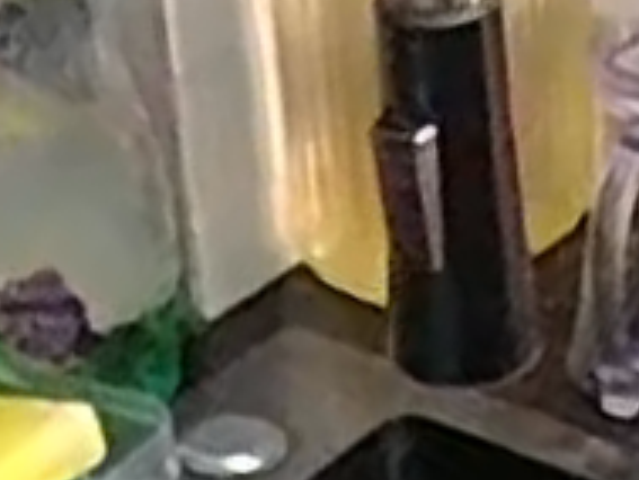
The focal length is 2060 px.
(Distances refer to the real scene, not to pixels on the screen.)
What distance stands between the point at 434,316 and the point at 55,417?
0.844ft

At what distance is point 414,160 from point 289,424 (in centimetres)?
32.2

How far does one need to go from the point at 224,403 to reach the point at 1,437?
106mm

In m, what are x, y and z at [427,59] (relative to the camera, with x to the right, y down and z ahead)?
(0.023, -0.039, 0.442)

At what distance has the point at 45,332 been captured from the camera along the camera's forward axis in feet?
2.40

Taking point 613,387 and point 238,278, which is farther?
point 238,278

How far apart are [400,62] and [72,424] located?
29.0 centimetres

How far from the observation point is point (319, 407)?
2.490 ft

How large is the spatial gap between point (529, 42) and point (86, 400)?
8.96 inches

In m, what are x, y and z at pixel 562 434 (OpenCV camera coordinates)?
(0.085, 0.068, 0.721)

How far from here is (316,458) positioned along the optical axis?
0.72m

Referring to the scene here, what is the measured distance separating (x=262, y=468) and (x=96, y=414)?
6.7cm

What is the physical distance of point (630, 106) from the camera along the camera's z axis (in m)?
0.69

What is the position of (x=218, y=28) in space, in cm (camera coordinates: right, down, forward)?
(-3.9, -8.1, 78.6)

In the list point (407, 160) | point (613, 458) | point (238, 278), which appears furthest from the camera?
point (238, 278)

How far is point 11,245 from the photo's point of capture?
0.75 metres

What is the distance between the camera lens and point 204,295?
822mm

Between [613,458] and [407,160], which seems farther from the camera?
[613,458]

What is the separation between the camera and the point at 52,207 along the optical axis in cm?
74.4

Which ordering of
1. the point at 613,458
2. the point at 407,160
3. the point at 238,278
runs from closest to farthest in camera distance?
the point at 407,160, the point at 613,458, the point at 238,278

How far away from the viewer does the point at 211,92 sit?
802 mm

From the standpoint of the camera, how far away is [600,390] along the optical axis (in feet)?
2.33
